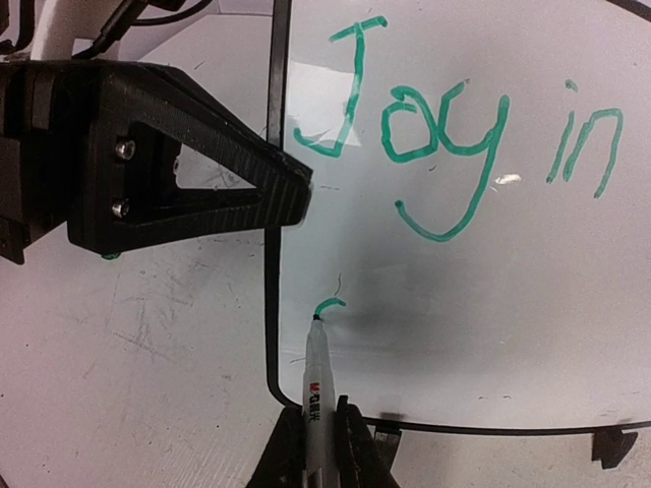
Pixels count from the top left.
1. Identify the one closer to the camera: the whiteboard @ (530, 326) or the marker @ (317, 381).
the marker
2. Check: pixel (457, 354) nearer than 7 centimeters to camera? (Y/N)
N
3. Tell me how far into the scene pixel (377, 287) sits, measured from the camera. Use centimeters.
13.7 centimeters
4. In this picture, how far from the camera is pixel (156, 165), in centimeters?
11.7 centimeters
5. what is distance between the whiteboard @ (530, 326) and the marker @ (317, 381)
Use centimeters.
9.7 centimeters
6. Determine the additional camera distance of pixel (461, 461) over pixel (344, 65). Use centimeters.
6.9 centimeters
